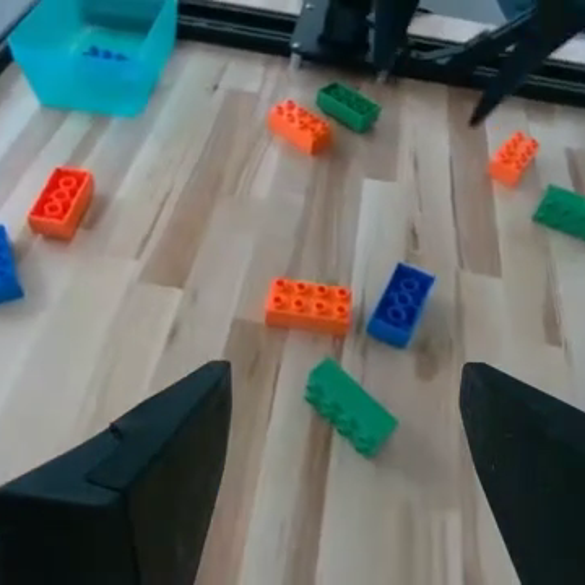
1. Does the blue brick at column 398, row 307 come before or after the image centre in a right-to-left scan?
Before
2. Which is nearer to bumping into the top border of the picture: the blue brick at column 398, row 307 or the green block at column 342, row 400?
The blue brick
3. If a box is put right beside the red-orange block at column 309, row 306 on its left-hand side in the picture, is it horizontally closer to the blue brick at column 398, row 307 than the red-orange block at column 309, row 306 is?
No
